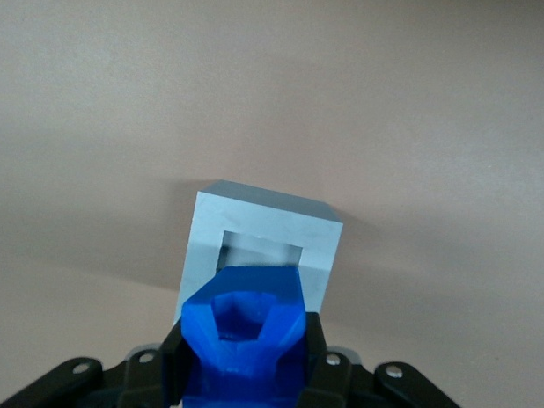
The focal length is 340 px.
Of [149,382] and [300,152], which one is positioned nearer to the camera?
[149,382]

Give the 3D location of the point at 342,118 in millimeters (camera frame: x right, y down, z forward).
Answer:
(57, -69, 271)

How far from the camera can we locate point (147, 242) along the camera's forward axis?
28.8 cm

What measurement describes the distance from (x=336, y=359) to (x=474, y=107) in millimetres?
252

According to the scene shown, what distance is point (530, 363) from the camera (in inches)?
11.91

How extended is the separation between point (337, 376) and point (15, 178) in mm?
304

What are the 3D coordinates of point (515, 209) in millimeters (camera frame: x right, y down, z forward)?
(206, 5, 282)

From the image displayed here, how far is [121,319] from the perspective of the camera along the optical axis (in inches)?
11.76

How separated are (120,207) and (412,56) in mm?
266

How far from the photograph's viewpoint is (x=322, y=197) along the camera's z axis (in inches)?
11.08

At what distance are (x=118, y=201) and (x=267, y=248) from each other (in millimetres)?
144

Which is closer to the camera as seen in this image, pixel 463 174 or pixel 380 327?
pixel 463 174

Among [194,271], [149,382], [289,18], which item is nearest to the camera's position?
[149,382]

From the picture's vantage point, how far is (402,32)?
261 millimetres

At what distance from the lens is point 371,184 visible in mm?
279

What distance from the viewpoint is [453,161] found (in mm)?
276

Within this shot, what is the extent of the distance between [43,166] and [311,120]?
0.22m

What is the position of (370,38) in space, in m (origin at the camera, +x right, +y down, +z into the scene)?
(0.077, -0.130, 0.262)

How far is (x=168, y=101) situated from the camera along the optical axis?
0.27 meters

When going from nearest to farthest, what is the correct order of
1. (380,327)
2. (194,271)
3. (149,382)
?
1. (149,382)
2. (194,271)
3. (380,327)

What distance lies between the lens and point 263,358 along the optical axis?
0.12 metres

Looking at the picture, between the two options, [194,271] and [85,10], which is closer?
[194,271]

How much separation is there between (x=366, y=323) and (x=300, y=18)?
0.26 metres
